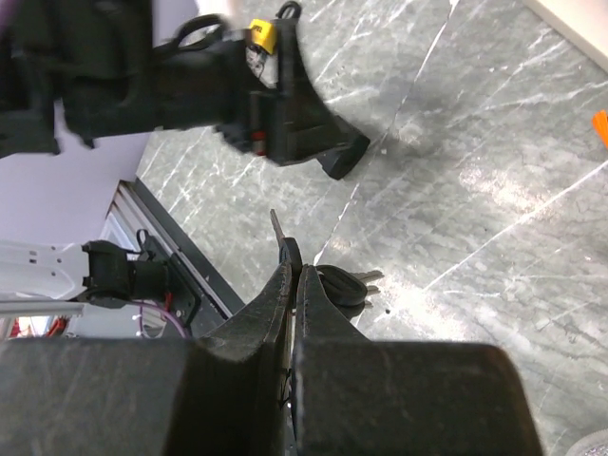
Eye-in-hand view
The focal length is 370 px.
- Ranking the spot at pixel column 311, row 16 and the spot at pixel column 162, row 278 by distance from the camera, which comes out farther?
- The spot at pixel column 162, row 278.
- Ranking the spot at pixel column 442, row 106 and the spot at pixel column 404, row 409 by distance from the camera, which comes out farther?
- The spot at pixel column 442, row 106.
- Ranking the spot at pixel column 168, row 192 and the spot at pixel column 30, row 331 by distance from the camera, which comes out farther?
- The spot at pixel column 30, row 331.
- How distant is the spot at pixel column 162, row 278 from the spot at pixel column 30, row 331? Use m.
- Approximately 0.724 m.
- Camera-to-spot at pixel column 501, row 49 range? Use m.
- Approximately 0.330 m.
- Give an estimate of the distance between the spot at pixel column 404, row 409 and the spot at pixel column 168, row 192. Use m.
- Approximately 0.692 m.
